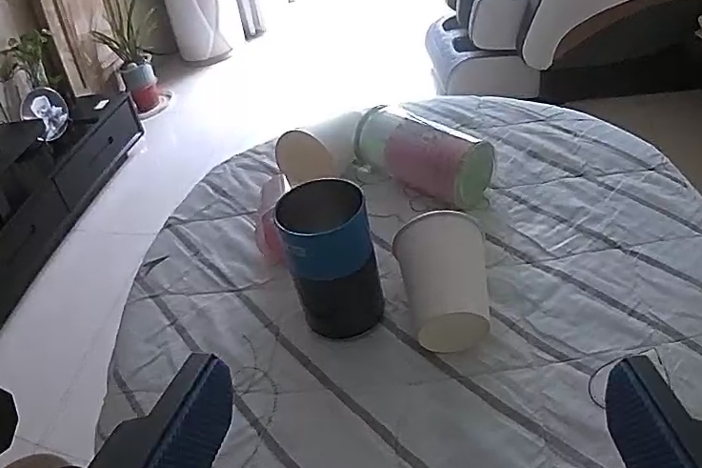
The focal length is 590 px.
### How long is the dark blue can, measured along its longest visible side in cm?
12.1

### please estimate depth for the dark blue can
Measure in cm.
42.1

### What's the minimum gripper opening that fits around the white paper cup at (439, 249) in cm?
5.9

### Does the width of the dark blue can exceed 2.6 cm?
yes

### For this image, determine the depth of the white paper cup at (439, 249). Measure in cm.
43.0

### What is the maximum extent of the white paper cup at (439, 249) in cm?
10.4

